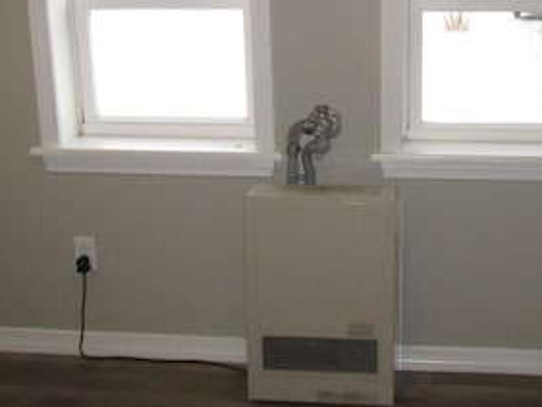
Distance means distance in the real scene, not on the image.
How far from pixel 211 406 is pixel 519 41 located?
1.59m

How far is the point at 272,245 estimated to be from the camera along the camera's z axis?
7.76 ft

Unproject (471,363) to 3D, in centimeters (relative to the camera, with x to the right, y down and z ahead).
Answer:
(72, 57, 259)

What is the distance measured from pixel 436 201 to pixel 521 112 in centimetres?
43

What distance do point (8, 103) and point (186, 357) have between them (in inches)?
43.7

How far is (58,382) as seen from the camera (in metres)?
2.72

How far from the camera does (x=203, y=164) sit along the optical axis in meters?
2.57

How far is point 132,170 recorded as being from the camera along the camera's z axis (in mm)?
2648

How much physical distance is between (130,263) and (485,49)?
1486mm

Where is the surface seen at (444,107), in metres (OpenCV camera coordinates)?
(0.61, -0.34, 2.47)

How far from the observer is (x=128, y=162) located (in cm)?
263

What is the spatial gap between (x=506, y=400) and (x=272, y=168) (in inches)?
43.4

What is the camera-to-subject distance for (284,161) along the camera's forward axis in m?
2.51

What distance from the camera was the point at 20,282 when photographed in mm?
2890

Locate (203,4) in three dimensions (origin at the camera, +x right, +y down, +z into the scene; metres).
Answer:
(-0.23, -0.69, 2.50)

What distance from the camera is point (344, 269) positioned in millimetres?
2335

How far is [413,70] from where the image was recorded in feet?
7.96

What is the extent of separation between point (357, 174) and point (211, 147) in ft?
1.71
